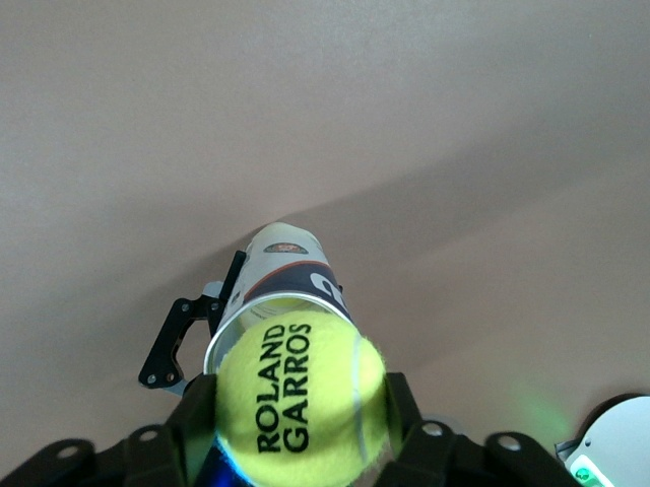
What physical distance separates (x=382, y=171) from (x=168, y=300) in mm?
240

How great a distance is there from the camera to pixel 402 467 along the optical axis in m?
0.089

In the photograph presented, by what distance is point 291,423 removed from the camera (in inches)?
4.98

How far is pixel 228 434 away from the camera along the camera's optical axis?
0.133 metres

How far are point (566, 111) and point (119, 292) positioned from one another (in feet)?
1.532

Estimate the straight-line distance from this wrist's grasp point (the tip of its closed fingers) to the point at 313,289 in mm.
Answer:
47

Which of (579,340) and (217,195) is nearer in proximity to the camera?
(217,195)

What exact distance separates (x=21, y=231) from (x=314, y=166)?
0.261 metres

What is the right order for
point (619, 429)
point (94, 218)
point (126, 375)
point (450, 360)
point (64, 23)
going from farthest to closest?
point (619, 429)
point (450, 360)
point (126, 375)
point (94, 218)
point (64, 23)

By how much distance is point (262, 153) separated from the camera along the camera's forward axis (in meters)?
0.351

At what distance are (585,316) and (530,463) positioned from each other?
0.457m

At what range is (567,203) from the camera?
41.6 centimetres

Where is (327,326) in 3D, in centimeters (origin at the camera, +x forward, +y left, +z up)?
(14.6, 0.0, -3.0)

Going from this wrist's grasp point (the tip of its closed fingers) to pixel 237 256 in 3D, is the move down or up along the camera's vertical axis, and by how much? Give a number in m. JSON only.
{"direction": "up", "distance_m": 0.052}

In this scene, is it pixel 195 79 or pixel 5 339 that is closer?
pixel 195 79

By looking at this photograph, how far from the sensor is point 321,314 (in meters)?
0.154

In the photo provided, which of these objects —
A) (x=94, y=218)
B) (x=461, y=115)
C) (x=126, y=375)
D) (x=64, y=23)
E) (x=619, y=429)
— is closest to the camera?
(x=64, y=23)

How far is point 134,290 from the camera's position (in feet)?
1.215

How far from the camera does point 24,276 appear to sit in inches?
13.77

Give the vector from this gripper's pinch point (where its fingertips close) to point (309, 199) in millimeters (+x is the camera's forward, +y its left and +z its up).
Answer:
(206, 6, 103)

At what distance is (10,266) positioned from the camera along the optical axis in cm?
34.5

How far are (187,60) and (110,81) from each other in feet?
0.210

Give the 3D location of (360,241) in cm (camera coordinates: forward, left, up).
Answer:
(39.2, -3.2, 0.3)

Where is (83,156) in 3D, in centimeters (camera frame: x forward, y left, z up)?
(32.8, 20.5, 7.4)

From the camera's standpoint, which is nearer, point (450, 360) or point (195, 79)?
point (195, 79)

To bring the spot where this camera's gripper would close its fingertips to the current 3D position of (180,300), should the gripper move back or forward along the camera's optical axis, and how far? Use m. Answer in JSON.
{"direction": "forward", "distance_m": 0.098}

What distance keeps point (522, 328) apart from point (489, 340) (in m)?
0.043
